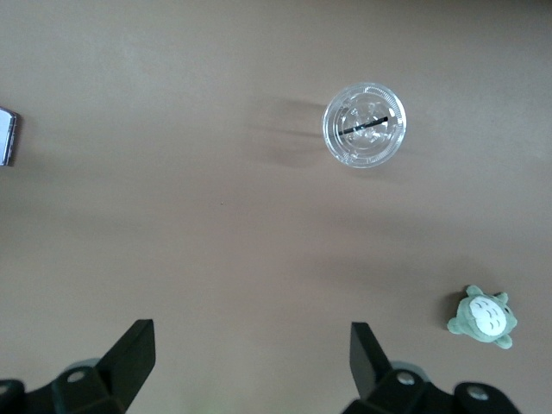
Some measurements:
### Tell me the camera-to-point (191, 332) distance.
About 60.9 centimeters

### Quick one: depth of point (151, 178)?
About 54.6 centimeters

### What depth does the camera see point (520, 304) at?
About 60.3 centimeters

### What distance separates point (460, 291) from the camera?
About 59.6 centimeters

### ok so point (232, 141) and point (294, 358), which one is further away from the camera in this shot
Point (294, 358)

